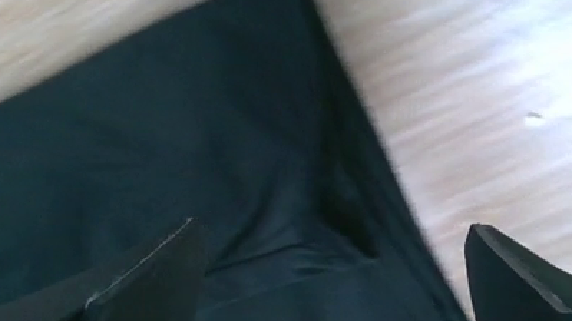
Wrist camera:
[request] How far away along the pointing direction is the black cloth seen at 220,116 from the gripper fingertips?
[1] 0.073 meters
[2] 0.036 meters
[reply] [1] 0.073 meters
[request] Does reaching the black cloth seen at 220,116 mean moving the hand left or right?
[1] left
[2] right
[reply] [1] left
